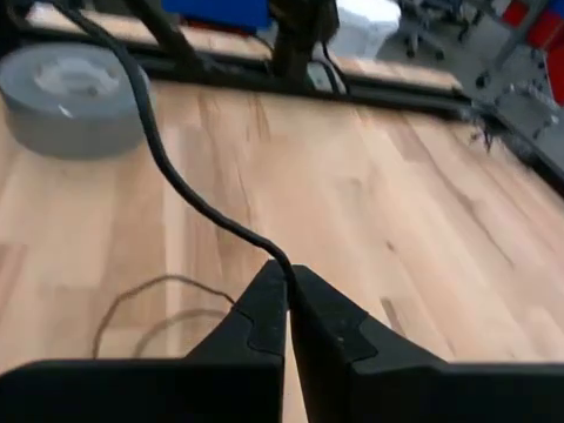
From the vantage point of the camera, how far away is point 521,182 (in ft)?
1.80

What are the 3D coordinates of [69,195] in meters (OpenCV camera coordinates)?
(-0.181, -0.014, 0.310)

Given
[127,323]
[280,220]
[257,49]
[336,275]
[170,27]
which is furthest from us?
[257,49]

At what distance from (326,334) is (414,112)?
1.983ft

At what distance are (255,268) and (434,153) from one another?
0.34m

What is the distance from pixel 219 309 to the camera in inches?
10.96

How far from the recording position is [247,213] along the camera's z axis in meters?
0.36

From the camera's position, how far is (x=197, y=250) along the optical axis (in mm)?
310

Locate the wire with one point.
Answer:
(242, 232)

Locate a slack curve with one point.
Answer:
[147,118]

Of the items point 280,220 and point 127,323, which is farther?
point 280,220

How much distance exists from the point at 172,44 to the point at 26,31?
0.18 metres

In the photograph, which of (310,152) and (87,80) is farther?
(310,152)

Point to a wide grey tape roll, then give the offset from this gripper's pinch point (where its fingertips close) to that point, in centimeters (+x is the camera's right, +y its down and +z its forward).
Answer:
(67, 80), offset (-22.3, -15.4, 26.5)

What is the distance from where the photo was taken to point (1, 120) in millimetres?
348

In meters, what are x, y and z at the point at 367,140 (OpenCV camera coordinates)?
(0.111, -0.094, 0.515)

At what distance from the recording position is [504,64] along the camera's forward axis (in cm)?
334.0

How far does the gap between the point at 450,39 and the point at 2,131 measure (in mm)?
4327

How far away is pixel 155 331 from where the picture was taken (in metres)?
0.25

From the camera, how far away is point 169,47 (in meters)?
0.45
